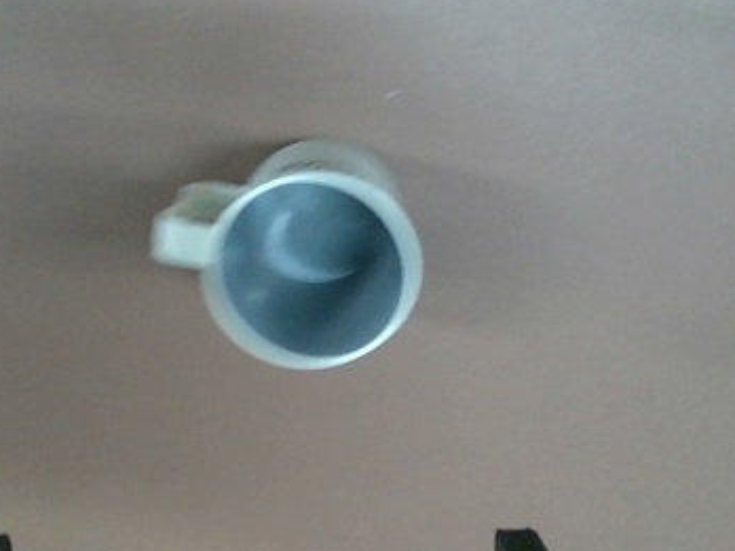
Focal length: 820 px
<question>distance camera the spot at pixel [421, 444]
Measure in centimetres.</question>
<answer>46.4 cm</answer>
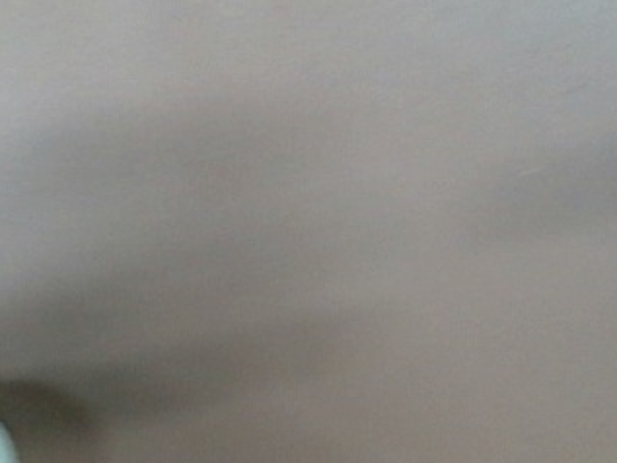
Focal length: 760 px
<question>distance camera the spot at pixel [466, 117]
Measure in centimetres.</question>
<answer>33.4 cm</answer>
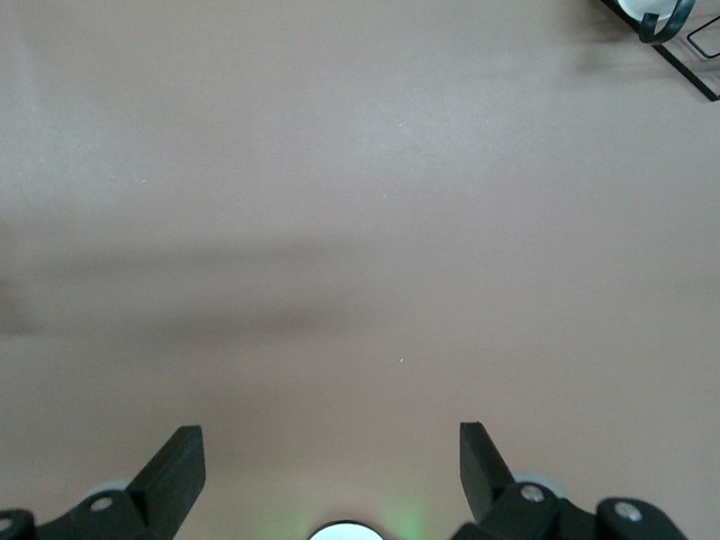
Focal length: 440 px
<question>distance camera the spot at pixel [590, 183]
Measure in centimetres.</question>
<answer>59.9 cm</answer>
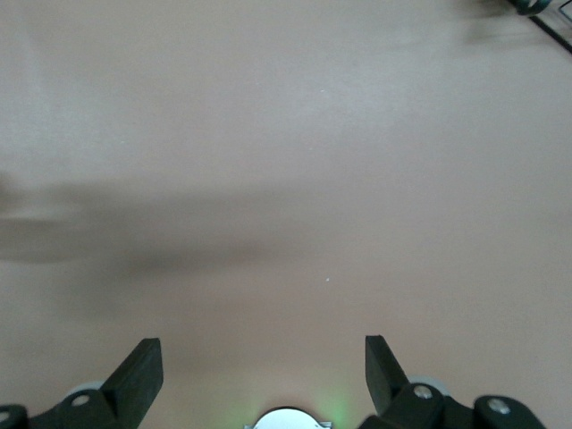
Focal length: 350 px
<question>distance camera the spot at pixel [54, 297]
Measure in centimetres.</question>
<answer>67.6 cm</answer>
